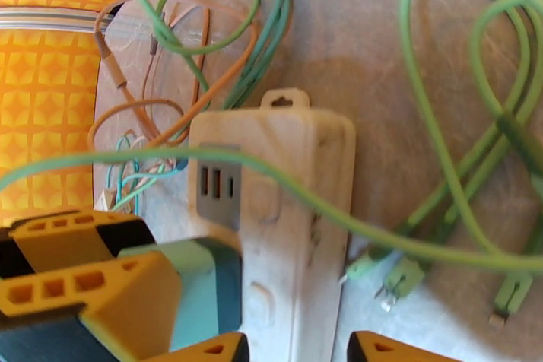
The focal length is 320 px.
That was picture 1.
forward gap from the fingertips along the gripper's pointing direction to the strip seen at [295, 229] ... 0.026 meters
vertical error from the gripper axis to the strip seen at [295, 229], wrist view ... up 0.021 meters
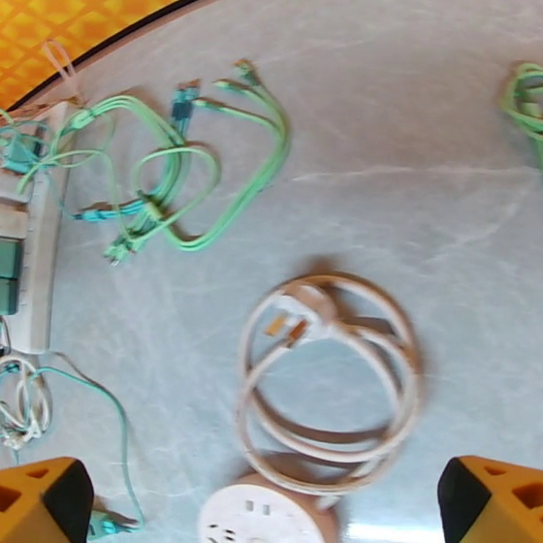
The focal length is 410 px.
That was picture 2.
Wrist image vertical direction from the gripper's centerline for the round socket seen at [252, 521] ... down
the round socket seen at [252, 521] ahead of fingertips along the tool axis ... 0.077 meters
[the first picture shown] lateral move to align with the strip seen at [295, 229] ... left 0.003 meters
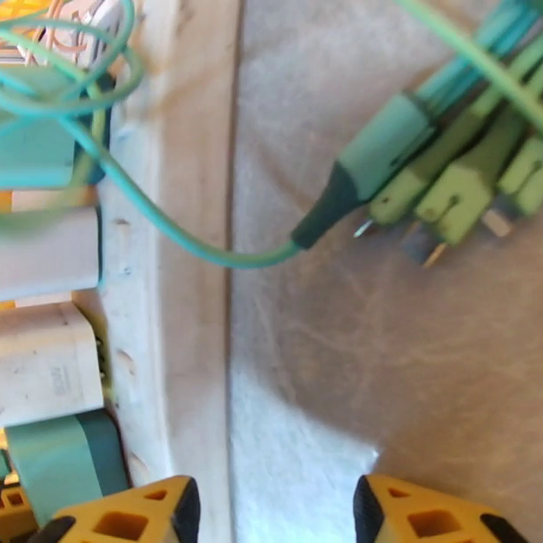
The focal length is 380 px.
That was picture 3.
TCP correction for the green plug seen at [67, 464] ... left 0.082 meters; down 0.026 meters
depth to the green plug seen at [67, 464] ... 0.115 meters
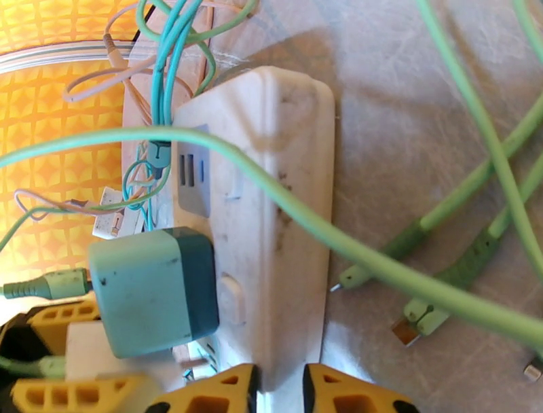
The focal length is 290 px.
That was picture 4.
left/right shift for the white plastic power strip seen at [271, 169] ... left 0.005 meters
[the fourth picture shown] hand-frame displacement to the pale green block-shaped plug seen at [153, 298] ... left 0.046 meters; up 0.021 meters; forward 0.009 meters
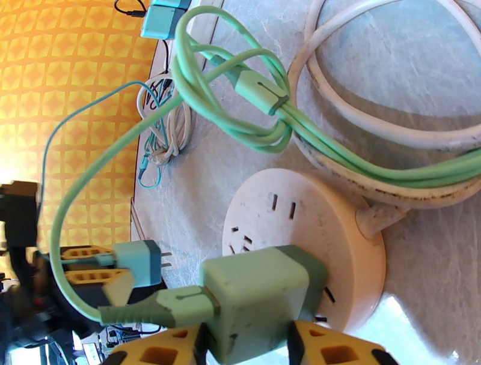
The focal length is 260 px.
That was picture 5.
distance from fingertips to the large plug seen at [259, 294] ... 0.022 meters
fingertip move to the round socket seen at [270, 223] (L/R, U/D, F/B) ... right 0.008 meters; up 0.016 meters; forward 0.048 meters
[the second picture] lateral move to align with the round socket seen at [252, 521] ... left 0.010 meters
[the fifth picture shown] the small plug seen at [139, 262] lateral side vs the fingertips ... left
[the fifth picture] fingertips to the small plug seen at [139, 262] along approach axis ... 0.109 meters
